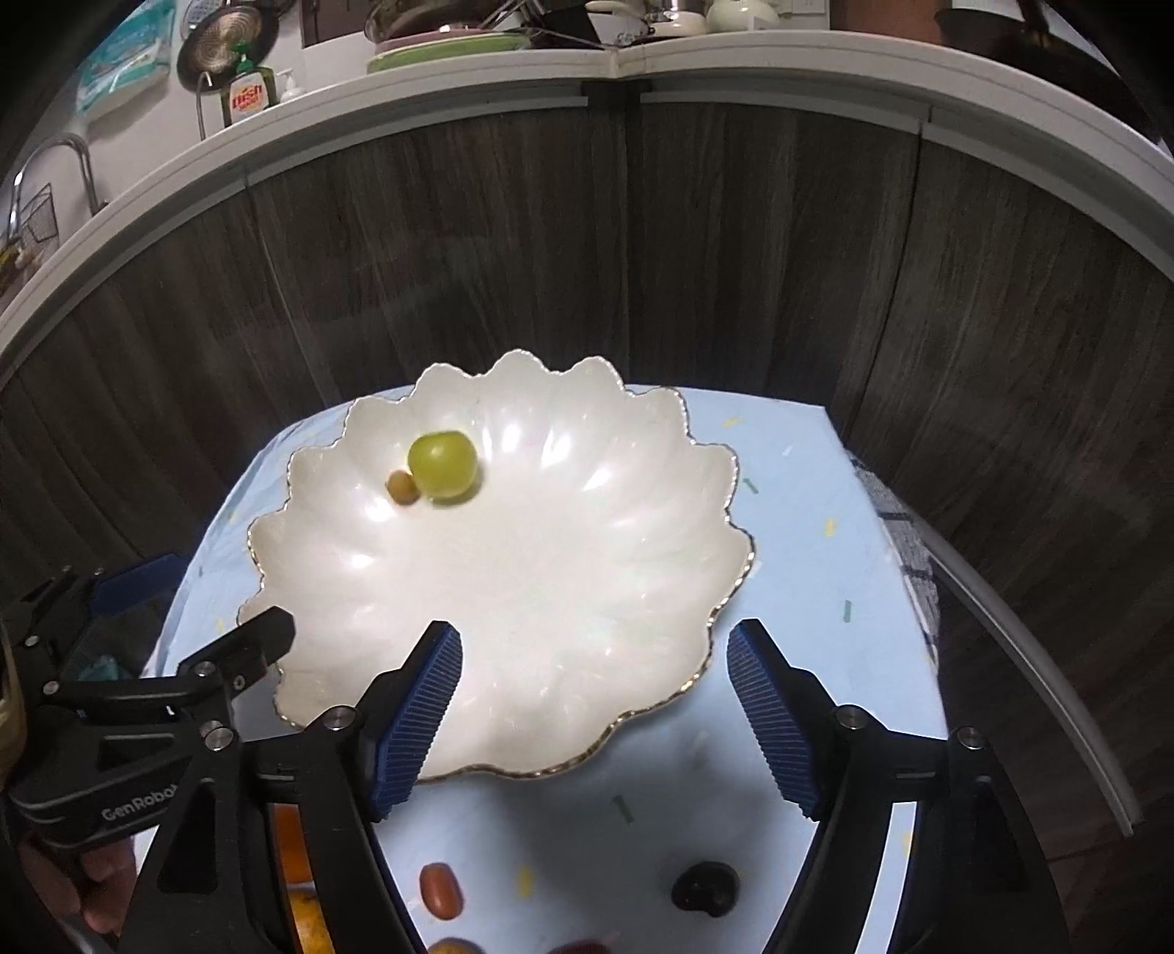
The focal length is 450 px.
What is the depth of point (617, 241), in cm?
53.5
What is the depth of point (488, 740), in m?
0.186
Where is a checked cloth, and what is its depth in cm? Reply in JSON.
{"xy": [910, 557], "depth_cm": 25.5}
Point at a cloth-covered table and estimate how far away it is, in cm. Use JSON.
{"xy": [807, 514], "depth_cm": 28.4}
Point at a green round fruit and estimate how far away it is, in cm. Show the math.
Position in the image: (442, 466)
Opposite edges: (412, 475), (478, 459)
Apparent size = sqrt((478 - 412)^2 + (475 - 459)^2) = 68 px
Real size: about 4.5 cm
Distance from the camera = focal length * real size / apparent size = 450 * 4.5 / 68 = 29.8 cm
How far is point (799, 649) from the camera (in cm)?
22.4
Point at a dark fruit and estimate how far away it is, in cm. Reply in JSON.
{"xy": [704, 887], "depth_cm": 13.3}
